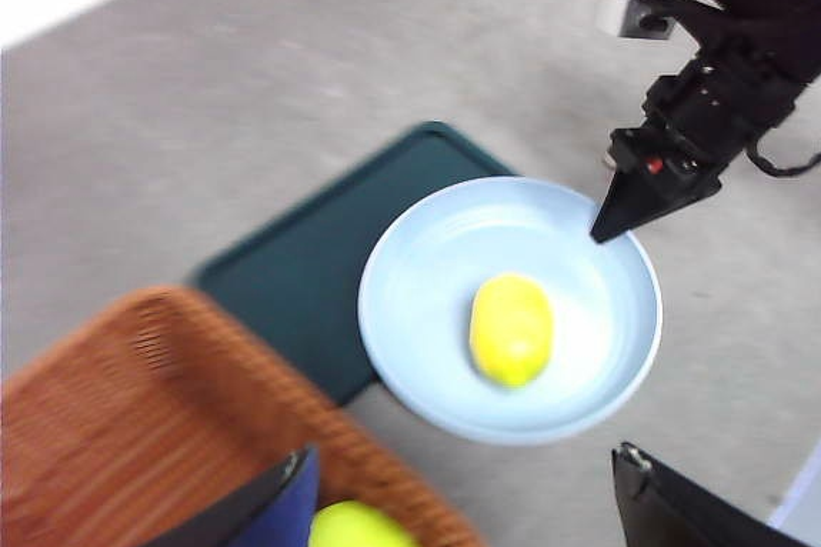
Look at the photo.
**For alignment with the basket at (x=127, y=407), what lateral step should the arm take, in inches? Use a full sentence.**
Centering the tool tip on the basket at (x=127, y=407) calls for a sideways translation of 8.9 in to the left.

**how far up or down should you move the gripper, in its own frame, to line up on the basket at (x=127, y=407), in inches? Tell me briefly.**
Shift 4.9 in down.

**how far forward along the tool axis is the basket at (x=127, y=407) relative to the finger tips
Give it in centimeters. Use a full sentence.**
Measured along the approach axis, the fingertips are short of the basket at (x=127, y=407) by 27.5 cm.

